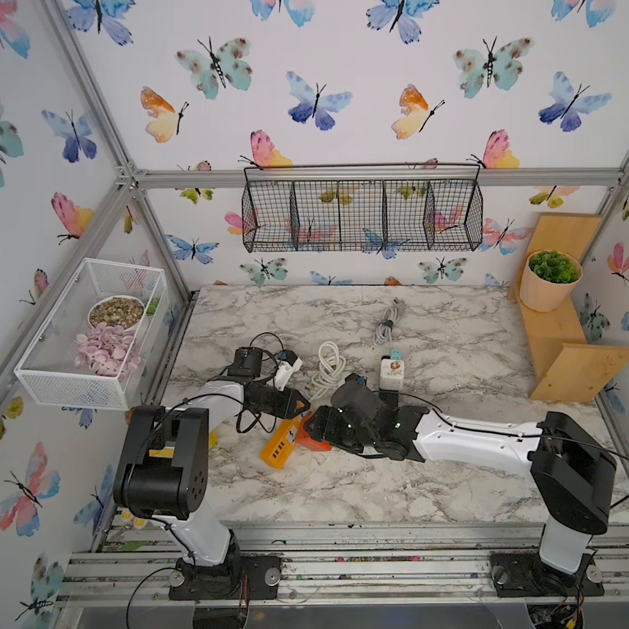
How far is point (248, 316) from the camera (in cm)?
117.7
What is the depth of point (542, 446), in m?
0.489
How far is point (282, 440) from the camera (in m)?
0.874
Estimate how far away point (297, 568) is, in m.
0.762
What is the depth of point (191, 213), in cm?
104.7
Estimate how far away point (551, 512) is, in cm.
49.7
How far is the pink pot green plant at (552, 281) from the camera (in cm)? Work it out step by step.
Endpoints: (552, 250), (552, 312)
Actual size ≈ 16.6 cm
Size in the image = 312 - 250 = 62 px
Focal length ≈ 400 px
Depth = focal length × actual size / size in the image = 400 × 16.6 / 62 = 107.1 cm
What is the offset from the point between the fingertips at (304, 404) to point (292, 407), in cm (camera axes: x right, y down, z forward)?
-1.6, -1.0, -8.0
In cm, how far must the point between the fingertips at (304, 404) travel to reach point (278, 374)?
12.7
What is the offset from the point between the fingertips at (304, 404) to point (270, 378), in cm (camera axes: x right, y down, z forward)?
-6.0, -7.6, -10.5
